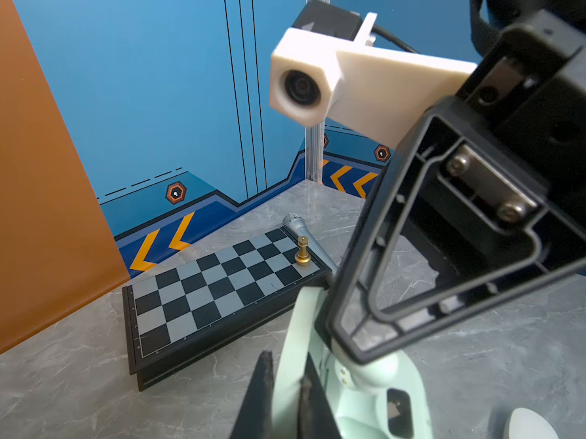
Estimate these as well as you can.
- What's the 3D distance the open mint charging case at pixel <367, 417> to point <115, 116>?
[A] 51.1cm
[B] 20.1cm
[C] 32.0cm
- A
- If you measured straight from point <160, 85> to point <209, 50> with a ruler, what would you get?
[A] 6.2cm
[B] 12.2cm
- B
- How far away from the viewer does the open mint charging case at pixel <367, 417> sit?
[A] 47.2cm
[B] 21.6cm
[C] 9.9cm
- C
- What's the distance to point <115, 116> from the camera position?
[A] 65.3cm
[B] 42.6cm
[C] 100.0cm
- B
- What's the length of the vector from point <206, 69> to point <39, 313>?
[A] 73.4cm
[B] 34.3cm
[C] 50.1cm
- C
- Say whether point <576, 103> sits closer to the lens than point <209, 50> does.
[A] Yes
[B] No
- A
